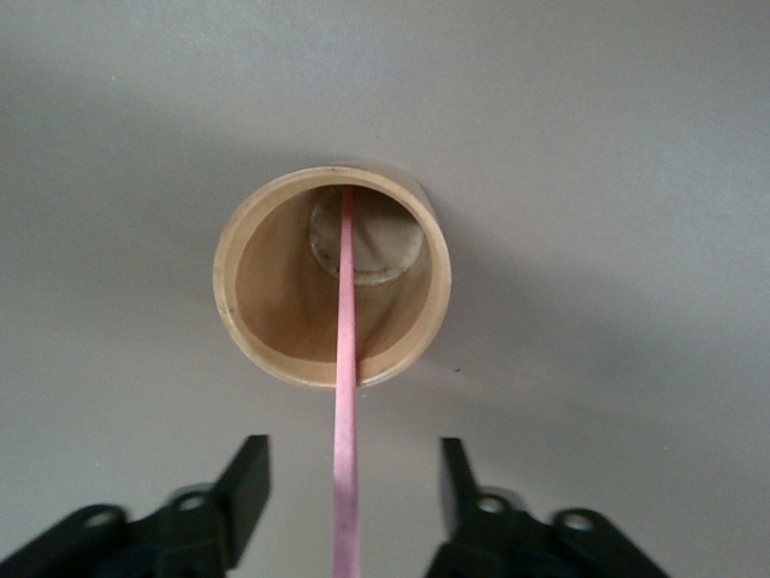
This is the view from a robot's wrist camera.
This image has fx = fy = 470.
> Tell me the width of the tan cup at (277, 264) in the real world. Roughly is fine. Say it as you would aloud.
Eight centimetres
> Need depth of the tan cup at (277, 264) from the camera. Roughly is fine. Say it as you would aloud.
Twenty-one centimetres
